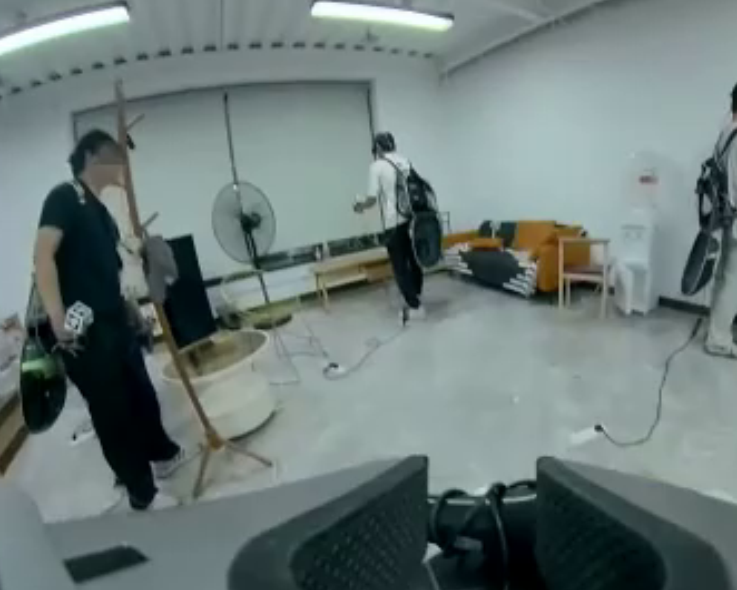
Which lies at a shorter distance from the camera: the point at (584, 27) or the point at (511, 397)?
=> the point at (511, 397)
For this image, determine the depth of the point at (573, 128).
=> 2.54 meters
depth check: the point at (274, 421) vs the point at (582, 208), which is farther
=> the point at (582, 208)
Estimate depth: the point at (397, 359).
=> 2.34 meters
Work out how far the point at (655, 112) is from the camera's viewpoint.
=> 1.78 meters
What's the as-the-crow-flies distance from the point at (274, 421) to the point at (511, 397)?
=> 1.33 meters
